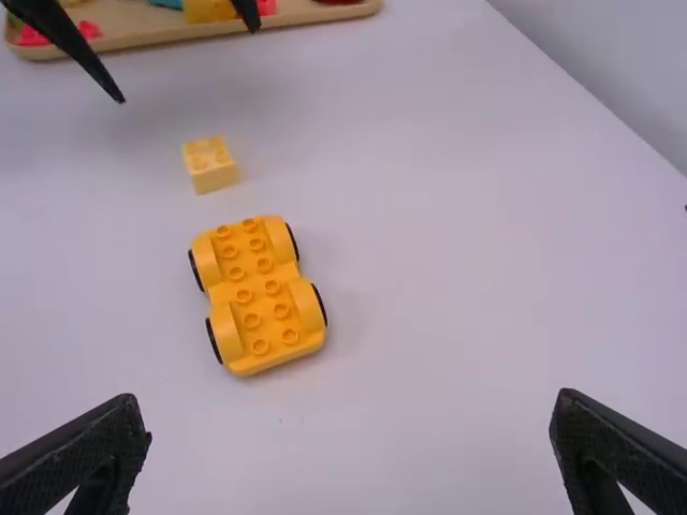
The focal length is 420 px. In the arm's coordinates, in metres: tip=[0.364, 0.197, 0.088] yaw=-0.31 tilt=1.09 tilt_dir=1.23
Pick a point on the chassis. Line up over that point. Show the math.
Chassis: pixel (259, 295)
Where the gripper would land: (334, 497)
Error right in the image ≈ -0.044 m
Error up in the image ≈ 0.096 m
Image right, in the arm's axes = (cos(yaw), sin(yaw)) = (cos(-0.31), sin(-0.31)) = (0.952, -0.305)
Image up, in the arm's axes = (-sin(yaw), cos(yaw)) = (0.305, 0.952)
Move = error right × image right + error up × image up = -0.044 × (0.952, -0.305) + 0.096 × (0.305, 0.952) = (-0.013, 0.105) m
Target = tip + move = (0.364, 0.197) + (-0.013, 0.105) = (0.351, 0.302) m
Length of the move = √((-0.013)² + 0.105²) = 0.106 m
Lined up already (within 0.02 m)? 0.106 ≥ 0.02, so no
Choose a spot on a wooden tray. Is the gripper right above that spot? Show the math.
Wooden tray: pixel (295, 21)
Where the gripper would land: (334, 497)
Error right in the image ≈ -0.049 m
Error up in the image ≈ 0.431 m
Image right, in the arm's axes = (cos(yaw), sin(yaw)) = (cos(-0.31), sin(-0.31)) = (0.952, -0.305)
Image up, in the arm's axes = (-sin(yaw), cos(yaw)) = (0.305, 0.952)
Move = error right × image right + error up × image up = -0.049 × (0.952, -0.305) + 0.431 × (0.305, 0.952) = (0.085, 0.425) m
Target = tip + move = (0.364, 0.197) + (0.085, 0.425) = (0.449, 0.622) m
Length of the move = √(0.085² + 0.425²) = 0.433 m
Lined up (within 0.02 m)? 0.433 ≥ 0.02, so no
